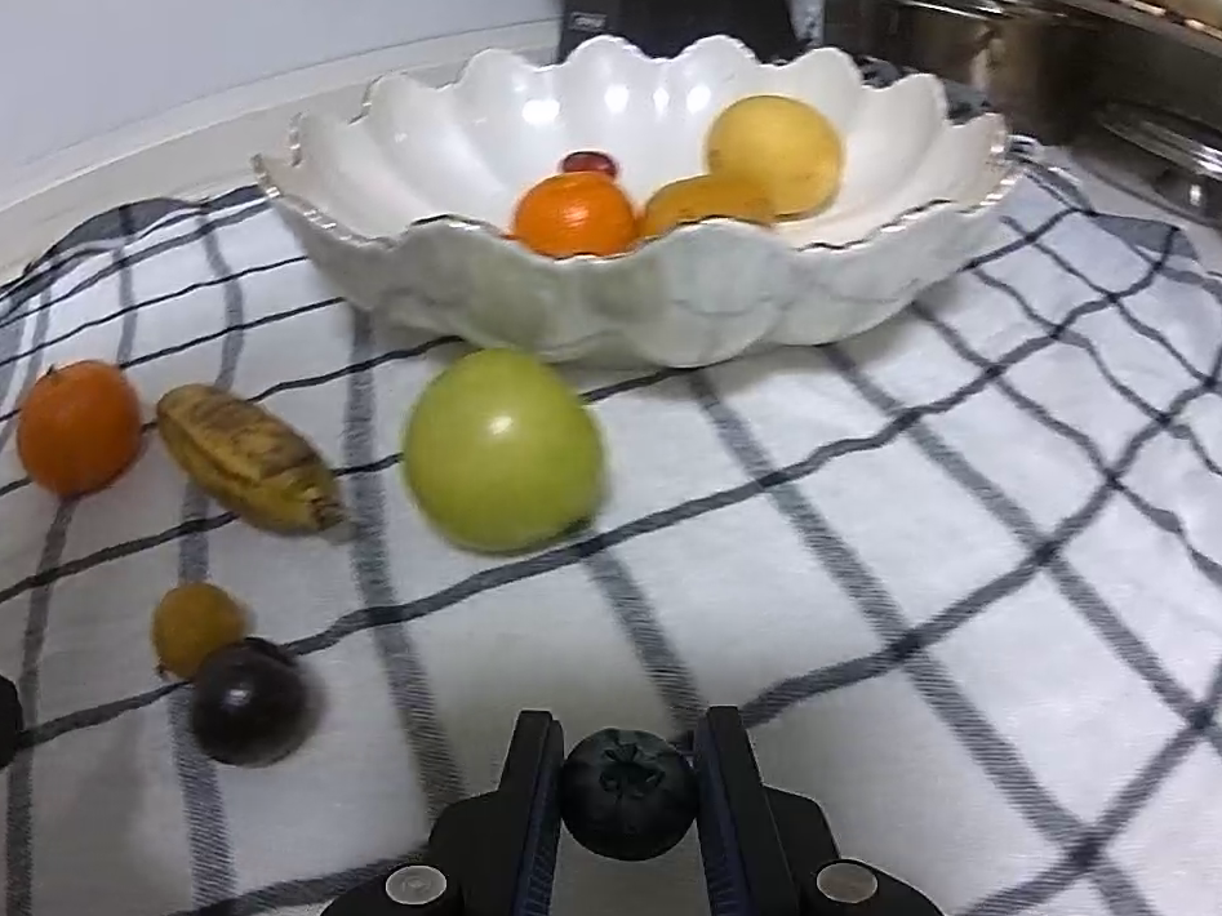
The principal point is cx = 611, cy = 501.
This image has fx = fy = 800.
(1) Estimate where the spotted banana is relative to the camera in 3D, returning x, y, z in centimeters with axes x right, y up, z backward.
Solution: (-10.0, 1.7, -19.2)
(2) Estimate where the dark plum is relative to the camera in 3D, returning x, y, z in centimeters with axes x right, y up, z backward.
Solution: (-7.6, -3.5, -14.4)
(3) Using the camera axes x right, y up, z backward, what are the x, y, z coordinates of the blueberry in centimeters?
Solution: (0.0, -3.6, -10.3)
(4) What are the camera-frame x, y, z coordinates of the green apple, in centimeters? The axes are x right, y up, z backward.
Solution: (-2.7, 1.7, -17.3)
